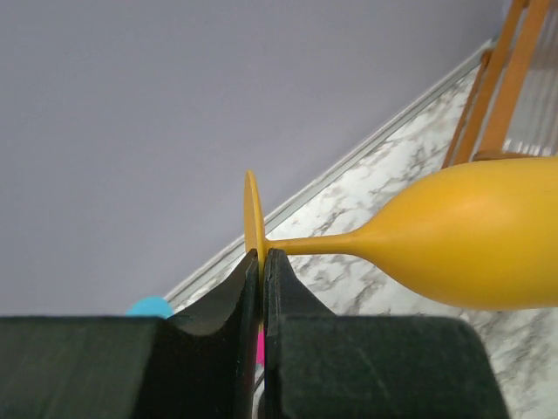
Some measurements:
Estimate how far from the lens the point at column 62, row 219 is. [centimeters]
~53.3cm
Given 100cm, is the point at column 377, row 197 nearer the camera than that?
yes
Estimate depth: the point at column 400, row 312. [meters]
~0.582m
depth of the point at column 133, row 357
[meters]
~0.031m
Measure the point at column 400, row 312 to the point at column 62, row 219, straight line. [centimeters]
~57.3cm
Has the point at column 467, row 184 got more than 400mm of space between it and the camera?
no
